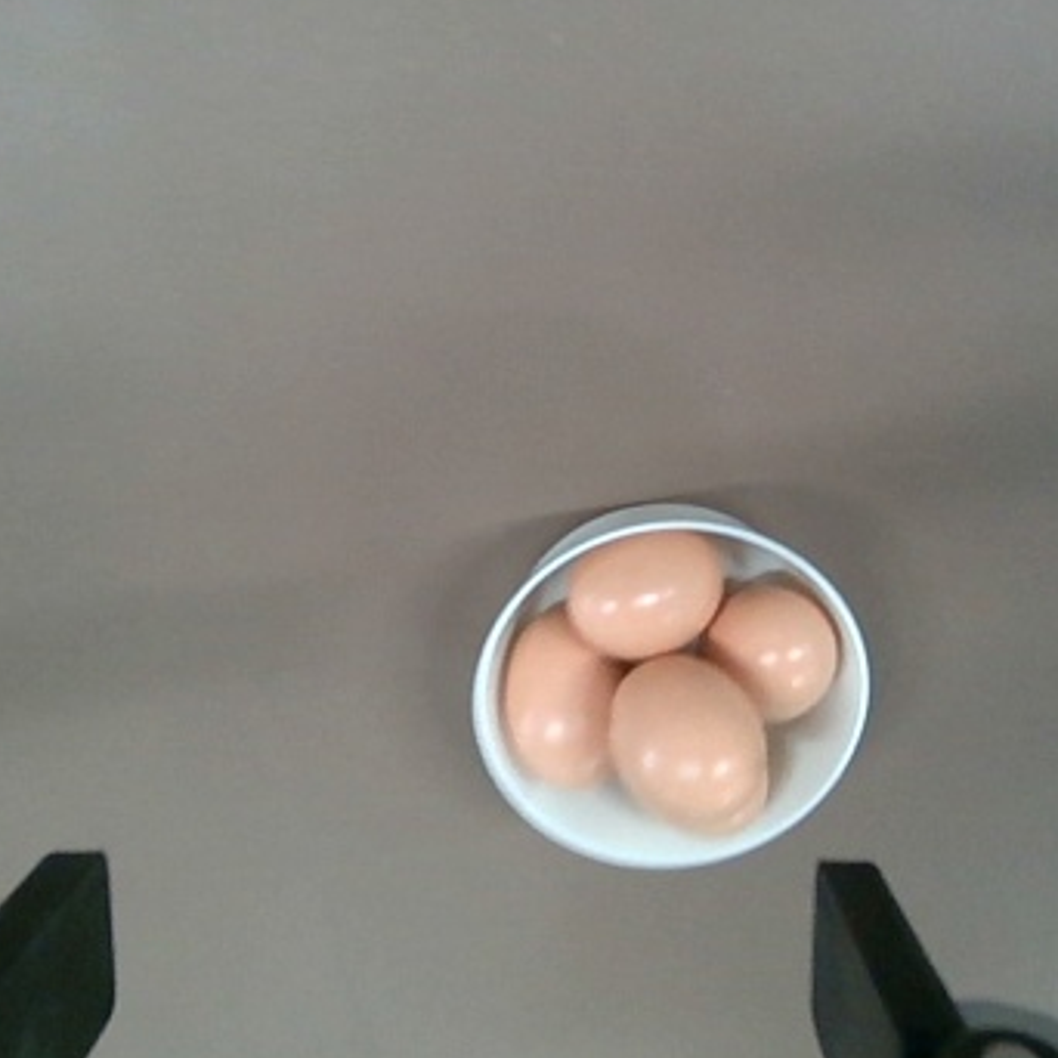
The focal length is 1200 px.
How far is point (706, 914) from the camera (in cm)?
44.2
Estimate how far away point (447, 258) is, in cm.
36.2
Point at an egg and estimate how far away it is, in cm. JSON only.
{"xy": [691, 740], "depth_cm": 32.8}
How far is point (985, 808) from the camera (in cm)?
42.9
